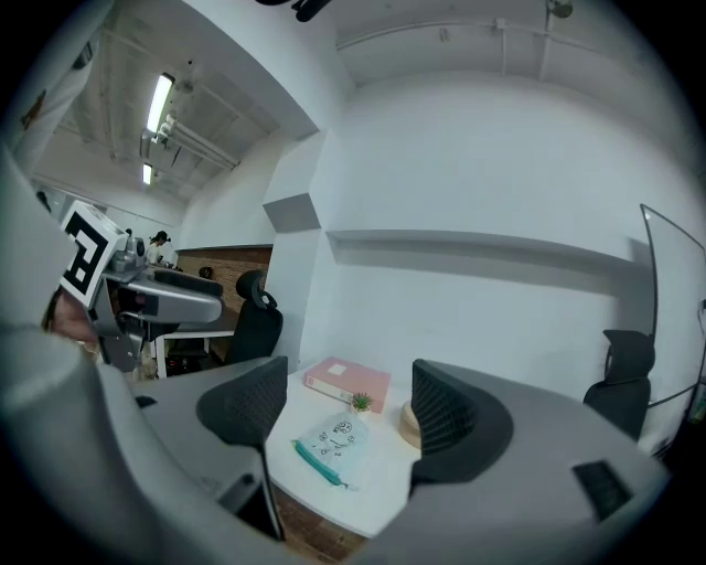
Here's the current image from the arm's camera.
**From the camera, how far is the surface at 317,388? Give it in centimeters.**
56.9 centimeters

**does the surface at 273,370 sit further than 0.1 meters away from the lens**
nope

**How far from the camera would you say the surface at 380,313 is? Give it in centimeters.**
85.9 centimeters

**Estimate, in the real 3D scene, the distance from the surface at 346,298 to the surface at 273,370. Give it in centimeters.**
88.7 centimeters

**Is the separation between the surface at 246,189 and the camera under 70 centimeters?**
nope

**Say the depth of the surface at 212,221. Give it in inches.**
81.8 inches

